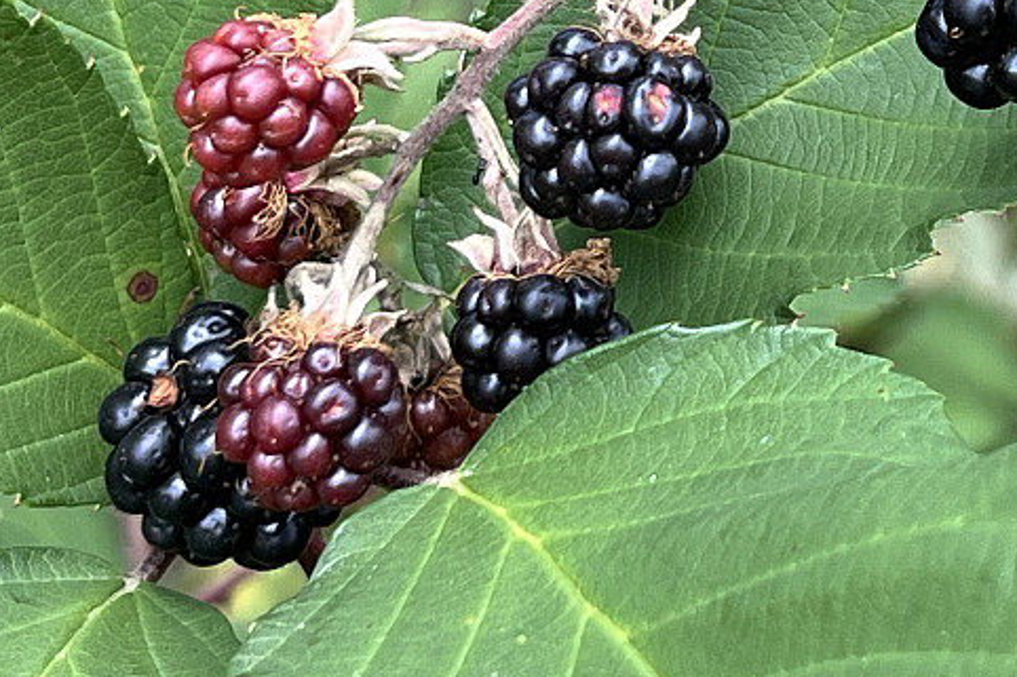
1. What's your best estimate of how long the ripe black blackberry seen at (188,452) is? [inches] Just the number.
0.9
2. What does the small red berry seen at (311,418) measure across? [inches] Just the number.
0.7
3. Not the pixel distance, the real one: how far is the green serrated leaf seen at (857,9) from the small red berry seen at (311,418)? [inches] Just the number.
2.7
